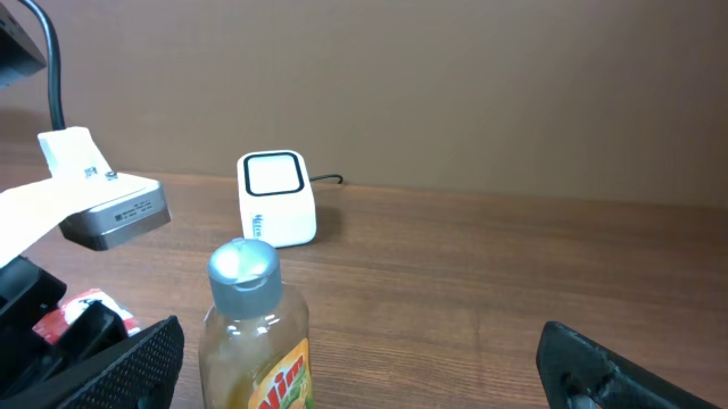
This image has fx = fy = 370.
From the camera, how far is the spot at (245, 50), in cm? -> approximately 56.1 centimetres
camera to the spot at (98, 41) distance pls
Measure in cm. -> approximately 58.7 centimetres
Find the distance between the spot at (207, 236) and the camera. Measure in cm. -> approximately 48.2 centimetres
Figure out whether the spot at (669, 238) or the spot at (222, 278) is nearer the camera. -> the spot at (222, 278)
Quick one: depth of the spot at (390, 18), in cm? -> approximately 51.1 centimetres
